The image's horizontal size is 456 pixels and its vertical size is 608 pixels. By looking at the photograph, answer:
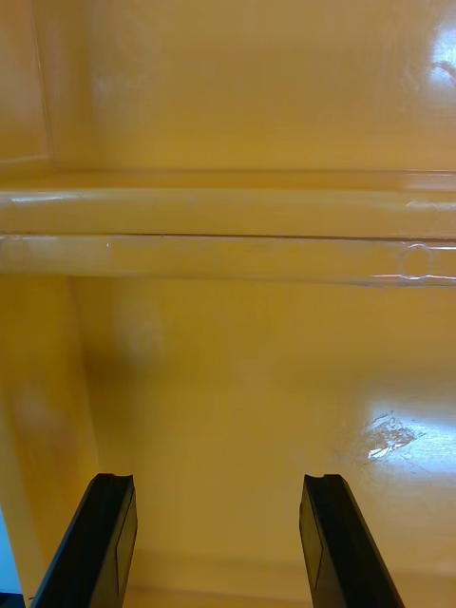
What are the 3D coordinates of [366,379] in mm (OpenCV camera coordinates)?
(83, 43, 212)

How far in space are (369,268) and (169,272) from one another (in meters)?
0.07

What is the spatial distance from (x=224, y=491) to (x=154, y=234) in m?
0.20

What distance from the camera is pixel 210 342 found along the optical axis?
0.21 meters

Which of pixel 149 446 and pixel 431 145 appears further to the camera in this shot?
pixel 149 446

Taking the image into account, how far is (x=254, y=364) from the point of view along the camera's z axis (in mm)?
214

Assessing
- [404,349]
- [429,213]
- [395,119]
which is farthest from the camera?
[404,349]

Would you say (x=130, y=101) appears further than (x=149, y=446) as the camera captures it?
No

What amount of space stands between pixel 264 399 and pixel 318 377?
34mm

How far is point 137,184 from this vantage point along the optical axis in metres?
0.13

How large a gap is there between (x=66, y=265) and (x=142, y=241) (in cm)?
3.0

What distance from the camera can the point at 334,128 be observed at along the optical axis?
169mm

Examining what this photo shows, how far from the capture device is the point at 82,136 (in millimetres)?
178

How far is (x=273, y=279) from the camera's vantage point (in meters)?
0.13

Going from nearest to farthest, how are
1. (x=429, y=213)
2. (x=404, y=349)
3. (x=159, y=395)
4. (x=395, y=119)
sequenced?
1. (x=429, y=213)
2. (x=395, y=119)
3. (x=404, y=349)
4. (x=159, y=395)

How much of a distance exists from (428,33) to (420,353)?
15.0cm

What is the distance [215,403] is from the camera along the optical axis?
0.23 meters

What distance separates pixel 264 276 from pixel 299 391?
11.3cm

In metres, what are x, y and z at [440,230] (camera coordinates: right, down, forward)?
(0.070, -0.023, 0.119)

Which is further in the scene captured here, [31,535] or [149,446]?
[149,446]

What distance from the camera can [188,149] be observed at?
177mm

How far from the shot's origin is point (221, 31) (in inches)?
6.27

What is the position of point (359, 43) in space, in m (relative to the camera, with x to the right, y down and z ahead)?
(0.059, -0.110, 0.157)
